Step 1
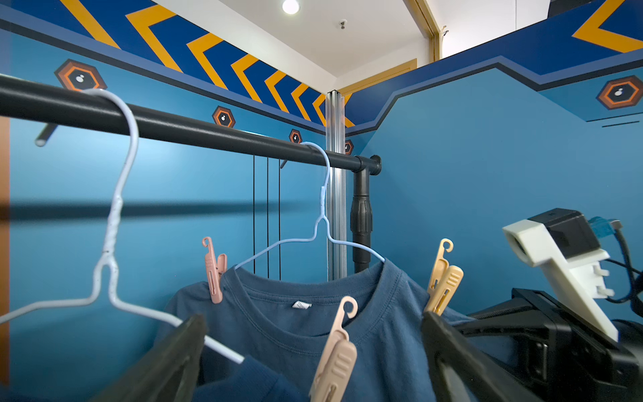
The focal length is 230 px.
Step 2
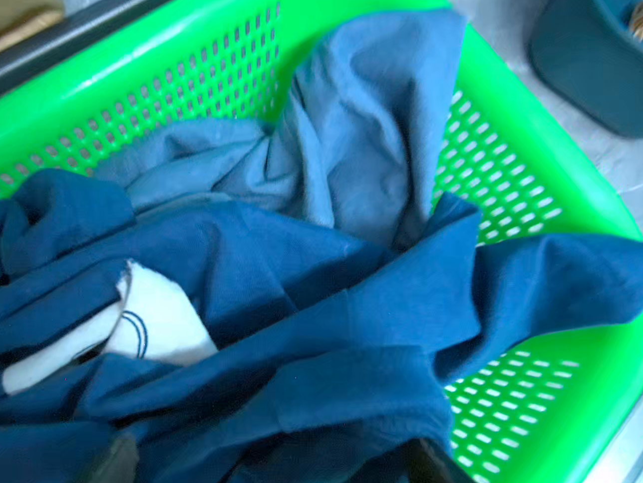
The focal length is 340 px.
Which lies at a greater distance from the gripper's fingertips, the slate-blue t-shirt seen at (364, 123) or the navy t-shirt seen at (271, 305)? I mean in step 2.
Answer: slate-blue t-shirt
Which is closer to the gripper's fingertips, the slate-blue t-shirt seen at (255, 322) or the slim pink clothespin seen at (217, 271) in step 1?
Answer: slate-blue t-shirt
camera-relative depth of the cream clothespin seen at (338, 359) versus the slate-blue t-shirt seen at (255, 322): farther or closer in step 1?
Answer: closer
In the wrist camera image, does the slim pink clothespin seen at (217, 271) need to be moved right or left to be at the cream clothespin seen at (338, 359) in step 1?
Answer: right
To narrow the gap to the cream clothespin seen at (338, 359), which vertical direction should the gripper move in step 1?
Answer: down
